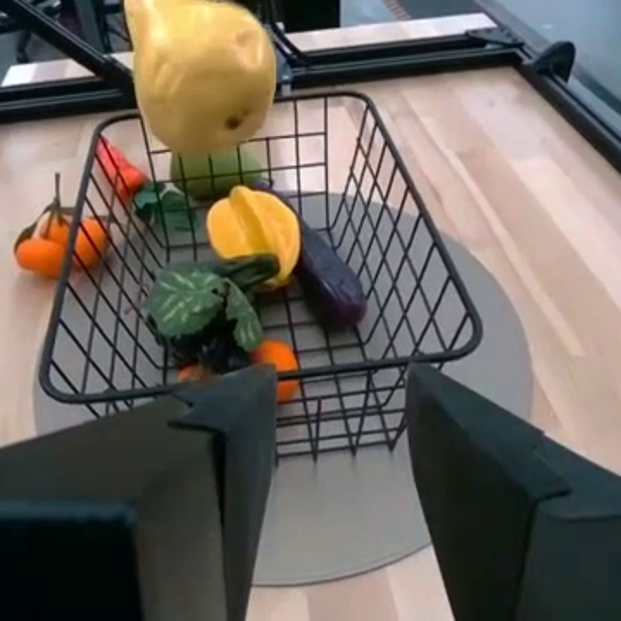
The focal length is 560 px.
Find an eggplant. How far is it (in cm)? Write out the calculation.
Location: (332, 282)
Edge pixels: (303, 287), (348, 265)
Apparent size = sqrt((348 - 303)^2 + (287 - 265)^2) = 50 px
Physical size: about 3.7 cm
Distance from the camera = focal length * physical size / apparent size = 560 * 3.7 / 50 = 41.4 cm
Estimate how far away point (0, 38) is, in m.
2.783
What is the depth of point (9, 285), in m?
0.503
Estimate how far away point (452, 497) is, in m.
0.080
